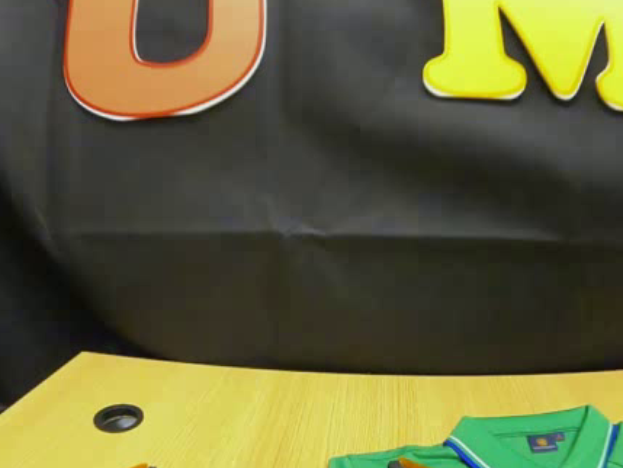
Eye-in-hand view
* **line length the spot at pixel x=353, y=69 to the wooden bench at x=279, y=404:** 0.398 metres
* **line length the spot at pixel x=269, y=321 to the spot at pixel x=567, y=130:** 0.415 metres
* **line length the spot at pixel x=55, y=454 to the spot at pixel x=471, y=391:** 0.410 metres
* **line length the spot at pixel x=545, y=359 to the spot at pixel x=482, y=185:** 0.238 metres
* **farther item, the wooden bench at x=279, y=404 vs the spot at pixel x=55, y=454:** The wooden bench at x=279, y=404
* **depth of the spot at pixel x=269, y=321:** 0.519 metres
